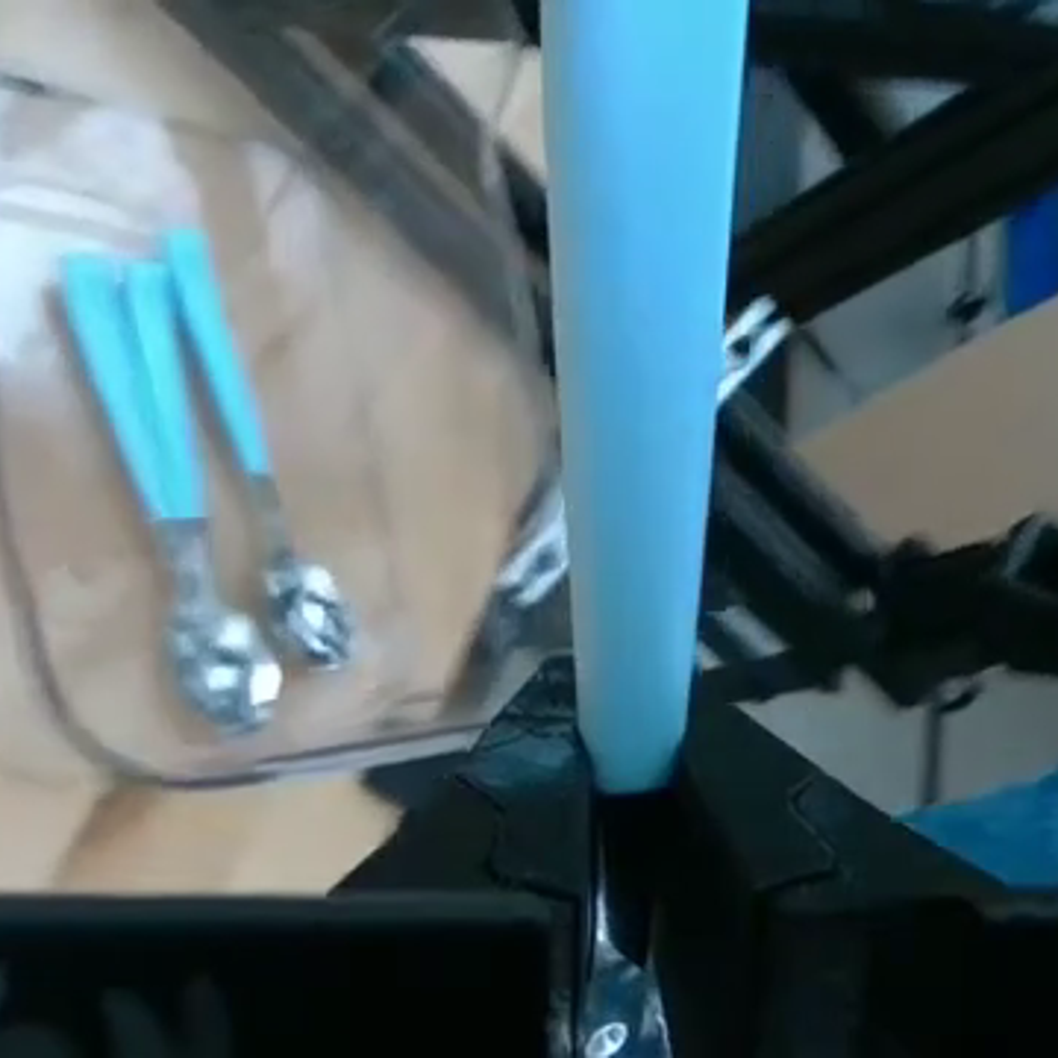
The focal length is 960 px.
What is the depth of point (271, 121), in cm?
38.3
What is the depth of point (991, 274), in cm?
300.5
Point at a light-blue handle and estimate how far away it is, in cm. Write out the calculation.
Location: (186, 248)
Edges: (179, 229), (253, 473)
Span in pixels = sqrt((253 - 179)^2 + (473 - 229)^2) = 255 px
Real span ≈ 8.9 cm
Depth = focal length * real span / span in pixels = 960 * 8.9 / 255 = 33.5 cm
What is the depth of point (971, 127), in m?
0.311
